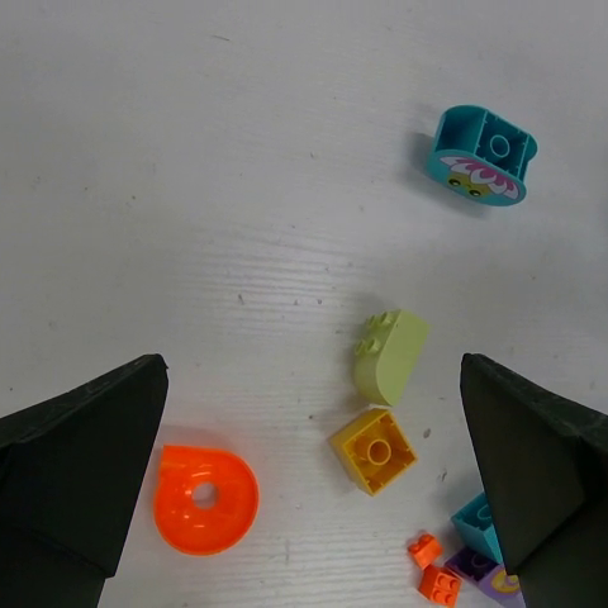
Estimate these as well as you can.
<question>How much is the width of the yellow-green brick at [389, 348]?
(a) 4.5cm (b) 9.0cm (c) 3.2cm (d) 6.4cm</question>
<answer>(c) 3.2cm</answer>
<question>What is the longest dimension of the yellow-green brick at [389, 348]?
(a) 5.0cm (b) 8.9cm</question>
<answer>(a) 5.0cm</answer>
